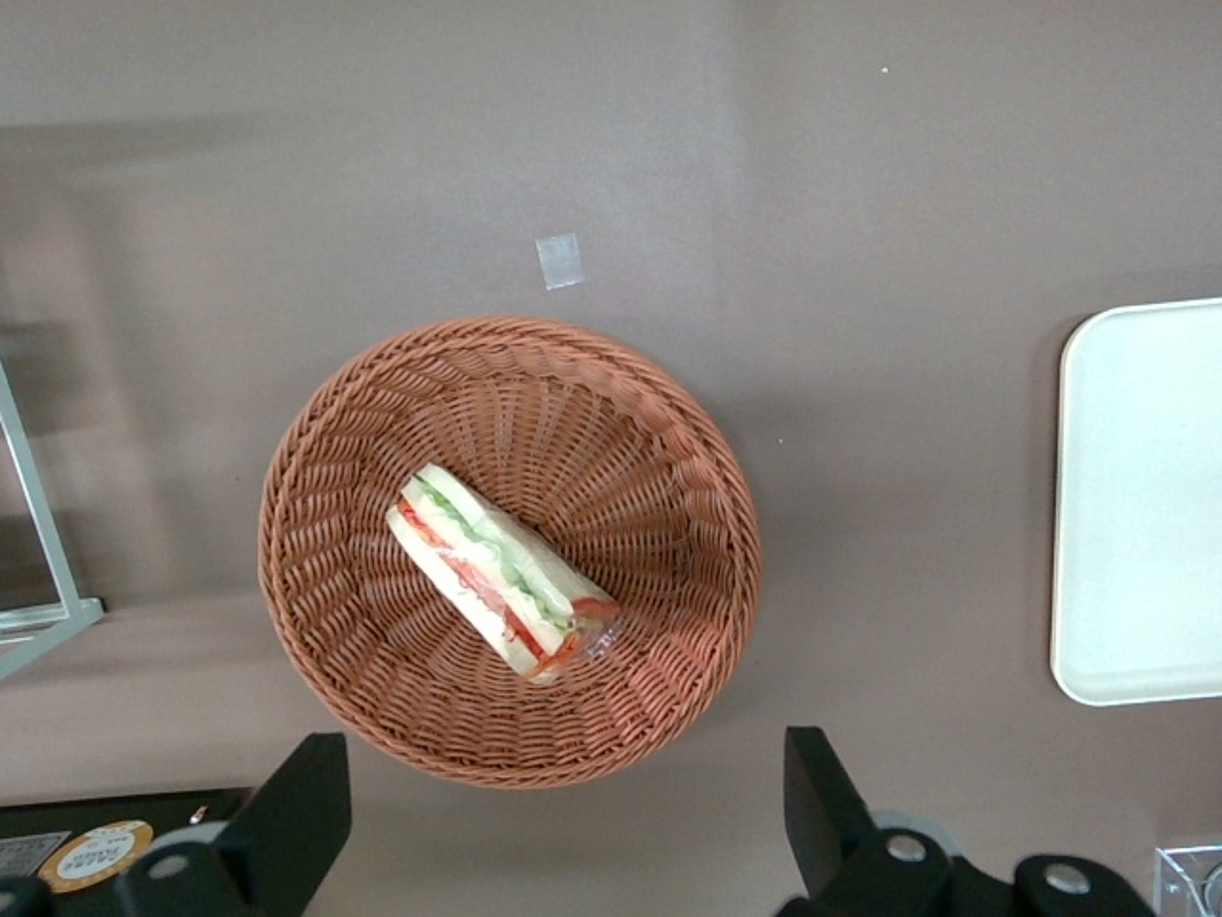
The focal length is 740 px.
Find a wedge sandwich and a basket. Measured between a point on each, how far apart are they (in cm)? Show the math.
Wedge sandwich: pixel (499, 574), depth ~ 38.5 cm
Basket: pixel (669, 497), depth ~ 46.7 cm
Gap in the image plane ~ 10.1 cm
Depth gap = 46.7 - 38.5 = 8.2 cm
Distance = sqrt(gap in the image plane**2 + depth gap**2) = sqrt(10.1**2 + 8.2**2) = 13.0 cm
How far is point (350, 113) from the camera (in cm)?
43.2
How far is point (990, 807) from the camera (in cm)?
53.0
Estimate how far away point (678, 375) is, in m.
0.463
